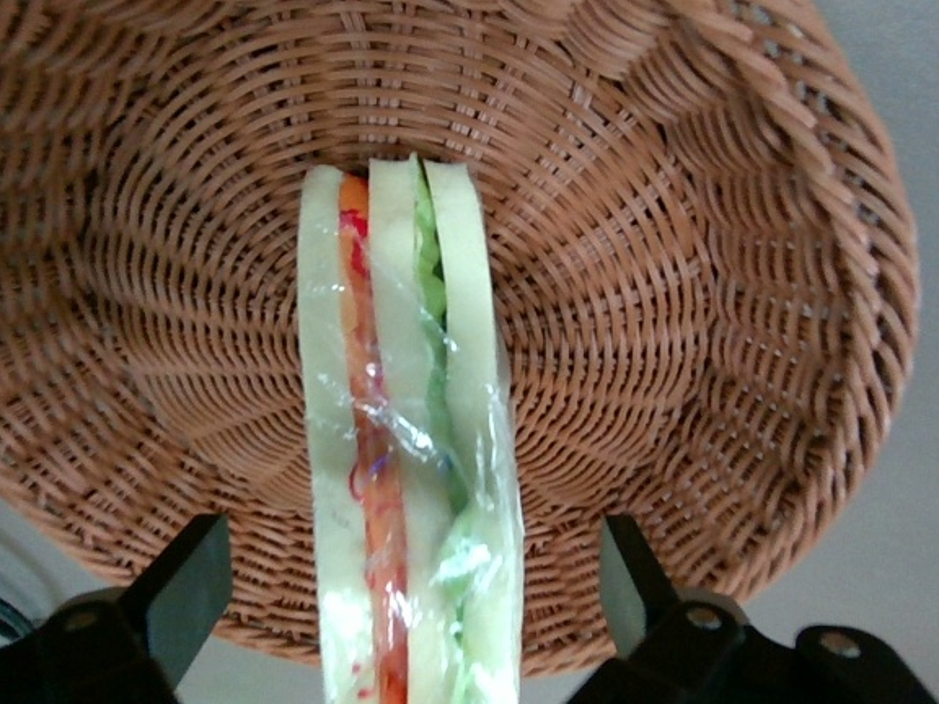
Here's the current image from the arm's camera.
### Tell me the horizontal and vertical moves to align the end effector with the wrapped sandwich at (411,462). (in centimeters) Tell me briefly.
0.1 cm left and 2.0 cm up.

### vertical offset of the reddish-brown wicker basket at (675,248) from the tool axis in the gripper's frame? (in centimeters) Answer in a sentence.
Move 6.9 cm up.

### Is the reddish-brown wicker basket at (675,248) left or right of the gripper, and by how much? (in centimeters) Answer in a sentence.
That's 7.7 cm right.

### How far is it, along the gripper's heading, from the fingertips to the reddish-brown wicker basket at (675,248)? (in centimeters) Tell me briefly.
Close to 4.3 cm.

